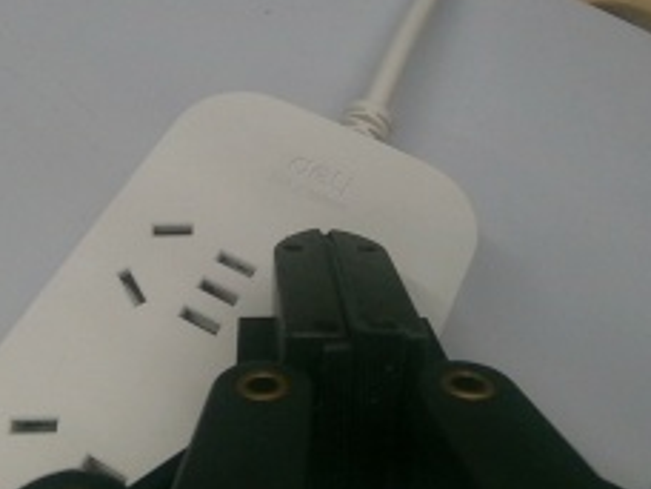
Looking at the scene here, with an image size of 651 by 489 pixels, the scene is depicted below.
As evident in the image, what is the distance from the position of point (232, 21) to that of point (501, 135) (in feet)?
0.286

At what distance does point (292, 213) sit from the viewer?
122 mm

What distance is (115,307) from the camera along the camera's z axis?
0.108 metres

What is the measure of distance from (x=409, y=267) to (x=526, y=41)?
0.112 m

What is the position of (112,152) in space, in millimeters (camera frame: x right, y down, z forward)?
(-57, -25, 162)

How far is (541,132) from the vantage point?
18.1 cm

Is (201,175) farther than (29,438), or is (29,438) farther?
(201,175)

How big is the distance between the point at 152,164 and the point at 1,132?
0.066 metres

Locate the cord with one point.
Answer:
(424,1)

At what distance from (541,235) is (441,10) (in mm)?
83

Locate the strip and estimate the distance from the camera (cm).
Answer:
(109, 361), 10.4 cm

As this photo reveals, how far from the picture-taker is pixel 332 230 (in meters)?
0.115

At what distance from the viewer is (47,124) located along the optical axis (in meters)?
0.164

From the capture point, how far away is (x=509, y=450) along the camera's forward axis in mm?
57

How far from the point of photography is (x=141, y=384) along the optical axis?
0.102m

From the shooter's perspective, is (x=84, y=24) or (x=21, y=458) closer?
(x=21, y=458)

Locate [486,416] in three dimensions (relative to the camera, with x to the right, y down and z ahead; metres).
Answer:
(0.015, 0.017, 0.062)

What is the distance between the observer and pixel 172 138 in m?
0.127

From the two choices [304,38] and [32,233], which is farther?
[304,38]
